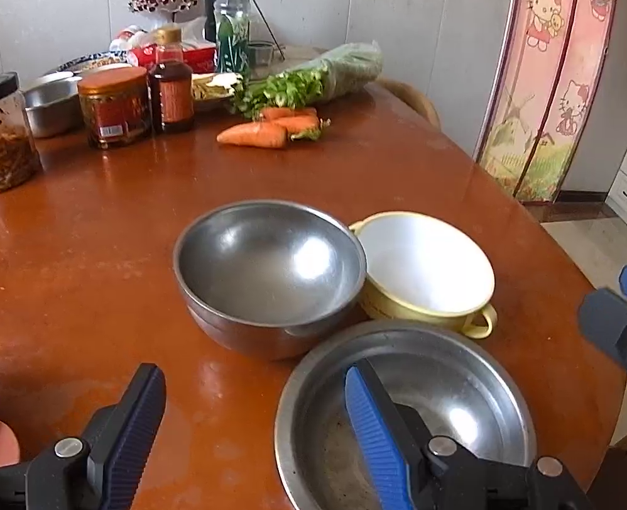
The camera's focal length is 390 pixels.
Pick the nearer of the wide steel bowl seen at (470,389) and the counter seen at (75,259). -> Comparing how far the wide steel bowl seen at (470,389) and the counter seen at (75,259) are from the camera, the nearer is the wide steel bowl.
am i right that the spot at pixel (384,27) is further from camera than the spot at pixel (282,413) -> Yes.
Is the separation between the spot at pixel (396,244) and the camera under 0.5 m? -> Yes.
Taking depth into account, what's the distance between the spot at pixel (87,279) and the spot at pixel (208,405)? Roughly is fine. -> The spot at pixel (208,405) lies at a distance from the spot at pixel (87,279) of about 0.16 m.
Relative to the camera, is the spot at pixel (93,47) nearer than the spot at pixel (87,279)? -> No.
